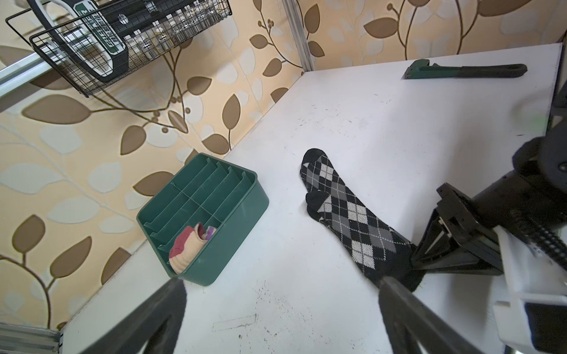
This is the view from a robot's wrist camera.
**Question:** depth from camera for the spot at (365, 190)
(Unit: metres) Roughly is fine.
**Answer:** 0.39 metres

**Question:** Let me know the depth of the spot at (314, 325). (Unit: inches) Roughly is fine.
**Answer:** 11 inches

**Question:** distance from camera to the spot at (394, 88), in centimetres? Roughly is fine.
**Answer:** 55 centimetres

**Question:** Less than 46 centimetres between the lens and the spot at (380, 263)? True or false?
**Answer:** true

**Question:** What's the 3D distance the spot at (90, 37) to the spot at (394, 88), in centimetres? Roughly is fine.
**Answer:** 67 centimetres

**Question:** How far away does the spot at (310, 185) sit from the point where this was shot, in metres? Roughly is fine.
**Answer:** 0.44 metres

